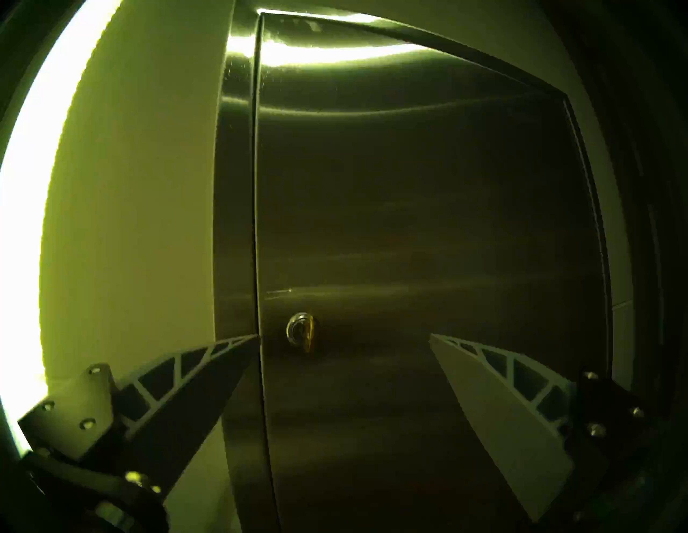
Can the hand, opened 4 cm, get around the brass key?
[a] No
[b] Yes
[b]
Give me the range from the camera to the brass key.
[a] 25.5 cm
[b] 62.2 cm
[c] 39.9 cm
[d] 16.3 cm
[d]
